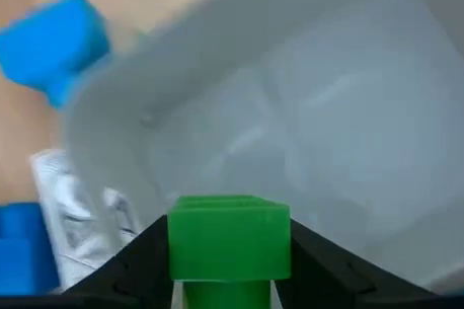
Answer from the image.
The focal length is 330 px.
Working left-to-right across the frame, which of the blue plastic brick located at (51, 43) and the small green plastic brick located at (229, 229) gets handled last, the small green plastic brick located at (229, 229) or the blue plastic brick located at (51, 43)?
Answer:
The small green plastic brick
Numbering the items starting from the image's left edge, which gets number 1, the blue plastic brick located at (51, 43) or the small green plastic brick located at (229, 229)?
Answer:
The blue plastic brick
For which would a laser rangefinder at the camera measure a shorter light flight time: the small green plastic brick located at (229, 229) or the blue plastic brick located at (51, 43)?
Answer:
The small green plastic brick
